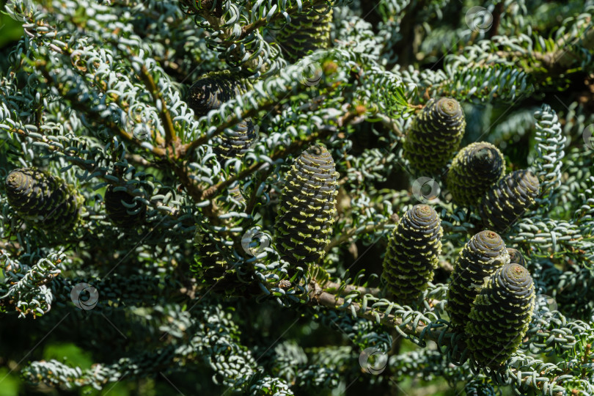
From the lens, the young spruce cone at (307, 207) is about 0.394 meters away.
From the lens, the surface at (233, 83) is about 0.433 meters away.
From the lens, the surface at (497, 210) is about 0.449 meters away.
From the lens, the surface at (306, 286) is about 0.412 meters away.
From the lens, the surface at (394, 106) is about 0.475 meters away.
